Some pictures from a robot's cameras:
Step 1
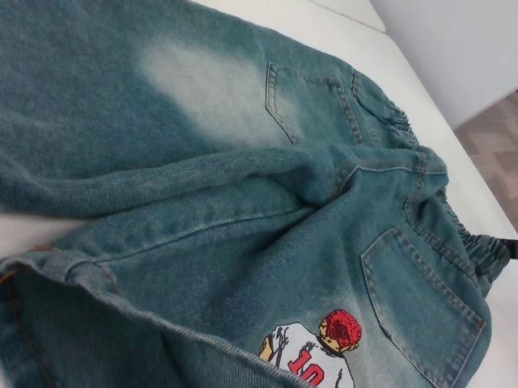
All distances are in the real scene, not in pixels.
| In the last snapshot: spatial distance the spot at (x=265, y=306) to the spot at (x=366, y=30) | 60.9 centimetres |
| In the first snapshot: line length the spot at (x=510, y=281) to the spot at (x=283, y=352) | 50.3 centimetres |
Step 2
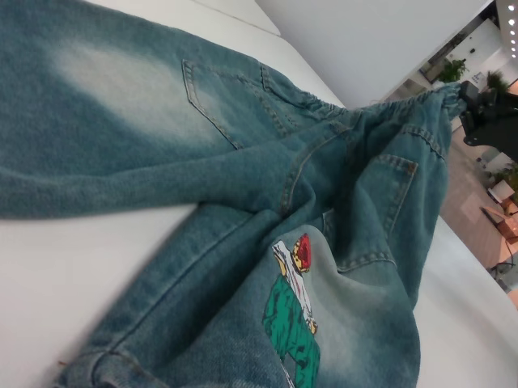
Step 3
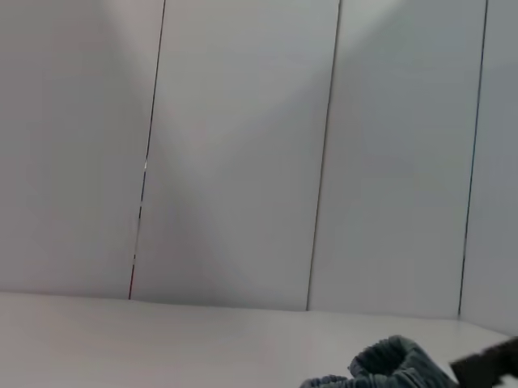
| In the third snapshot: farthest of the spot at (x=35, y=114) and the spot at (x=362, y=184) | the spot at (x=362, y=184) |
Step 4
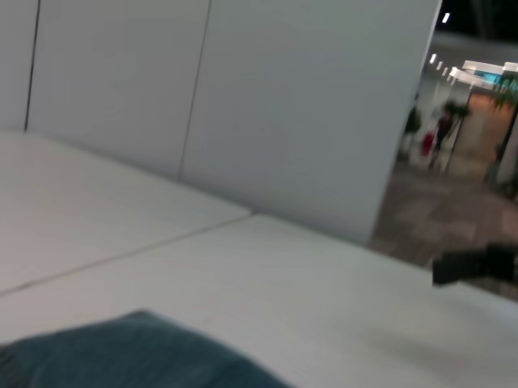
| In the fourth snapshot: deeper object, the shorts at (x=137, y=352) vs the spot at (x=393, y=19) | the spot at (x=393, y=19) |
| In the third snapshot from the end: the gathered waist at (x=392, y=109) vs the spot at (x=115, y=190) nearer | the spot at (x=115, y=190) |
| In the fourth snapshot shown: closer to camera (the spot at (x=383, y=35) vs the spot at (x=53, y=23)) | the spot at (x=383, y=35) |
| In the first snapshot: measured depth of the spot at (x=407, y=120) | 58.1 centimetres |
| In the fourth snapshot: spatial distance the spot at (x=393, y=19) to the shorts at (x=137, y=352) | 63.9 centimetres |
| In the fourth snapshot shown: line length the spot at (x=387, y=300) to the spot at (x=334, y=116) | 33.1 centimetres |
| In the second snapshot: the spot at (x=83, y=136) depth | 27.5 centimetres |
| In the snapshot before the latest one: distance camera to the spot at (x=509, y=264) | 108.6 centimetres |
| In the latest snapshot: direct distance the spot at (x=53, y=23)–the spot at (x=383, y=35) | 67.1 centimetres |
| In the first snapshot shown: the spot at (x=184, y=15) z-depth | 37.9 centimetres |
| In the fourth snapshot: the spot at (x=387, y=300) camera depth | 63.5 centimetres |
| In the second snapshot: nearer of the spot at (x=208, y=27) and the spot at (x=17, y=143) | the spot at (x=17, y=143) |
